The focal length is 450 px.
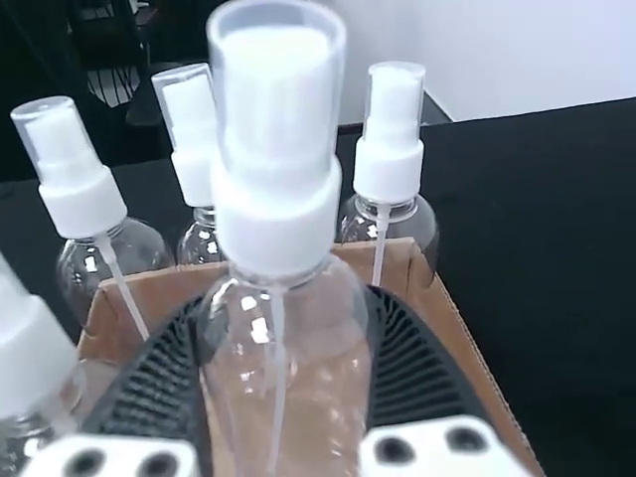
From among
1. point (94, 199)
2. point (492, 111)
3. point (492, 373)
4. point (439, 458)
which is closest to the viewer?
point (439, 458)

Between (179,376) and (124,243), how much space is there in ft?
0.266

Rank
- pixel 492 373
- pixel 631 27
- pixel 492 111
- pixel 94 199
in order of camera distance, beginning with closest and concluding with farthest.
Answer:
pixel 94 199, pixel 492 373, pixel 631 27, pixel 492 111

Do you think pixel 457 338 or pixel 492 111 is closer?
pixel 457 338

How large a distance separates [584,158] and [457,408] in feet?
1.049

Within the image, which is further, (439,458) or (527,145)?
(527,145)

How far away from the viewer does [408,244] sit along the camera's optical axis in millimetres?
177

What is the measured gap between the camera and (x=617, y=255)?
0.871 feet

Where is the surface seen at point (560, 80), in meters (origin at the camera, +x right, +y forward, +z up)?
(0.393, 0.717, 0.239)

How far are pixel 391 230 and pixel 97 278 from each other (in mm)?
110

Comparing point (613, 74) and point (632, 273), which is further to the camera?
point (613, 74)

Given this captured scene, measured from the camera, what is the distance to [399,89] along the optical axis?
0.495 ft

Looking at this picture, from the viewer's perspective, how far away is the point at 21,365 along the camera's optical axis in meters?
0.095

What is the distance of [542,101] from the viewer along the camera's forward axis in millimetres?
766

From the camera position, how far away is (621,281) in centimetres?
25.1

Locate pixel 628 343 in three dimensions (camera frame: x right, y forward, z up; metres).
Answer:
(0.156, 0.223, -0.055)

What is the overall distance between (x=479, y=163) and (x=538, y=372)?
0.177 meters

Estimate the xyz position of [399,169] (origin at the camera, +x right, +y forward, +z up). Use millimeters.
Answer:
(31, 159, 22)

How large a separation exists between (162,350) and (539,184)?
0.300 metres

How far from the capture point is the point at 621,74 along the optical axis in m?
0.600

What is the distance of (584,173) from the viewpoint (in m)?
0.325

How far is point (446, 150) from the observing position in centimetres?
35.9

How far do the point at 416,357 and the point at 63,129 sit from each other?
4.65 inches
